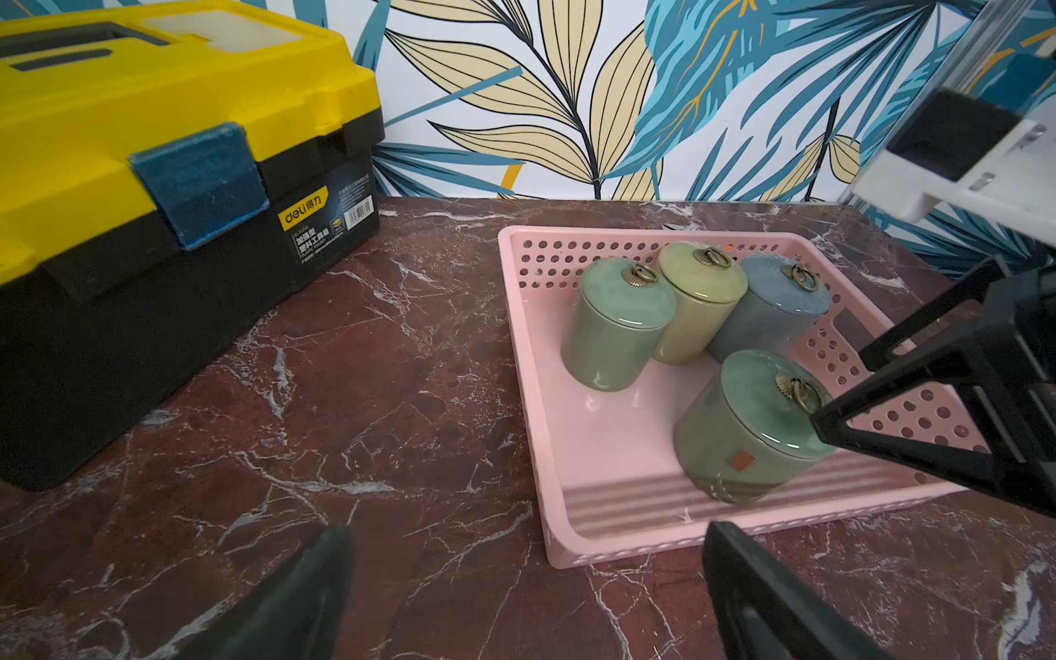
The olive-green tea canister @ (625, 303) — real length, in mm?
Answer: About 109 mm, I think.
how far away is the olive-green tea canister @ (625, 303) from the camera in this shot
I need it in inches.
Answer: Looks like 11.1 in.
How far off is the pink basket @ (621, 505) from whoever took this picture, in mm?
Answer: Somewhere near 275 mm.
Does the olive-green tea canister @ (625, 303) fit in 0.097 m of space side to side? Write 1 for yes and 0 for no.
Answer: 1
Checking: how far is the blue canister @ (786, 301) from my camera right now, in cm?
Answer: The depth is 31.8 cm.
